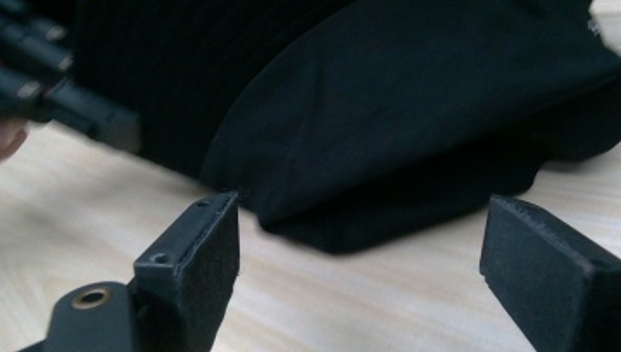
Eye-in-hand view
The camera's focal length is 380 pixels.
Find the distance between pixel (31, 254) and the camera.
26.5 cm from the camera.

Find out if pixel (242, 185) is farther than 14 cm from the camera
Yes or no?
Yes.

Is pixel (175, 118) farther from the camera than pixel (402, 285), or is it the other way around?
My answer is pixel (175, 118).

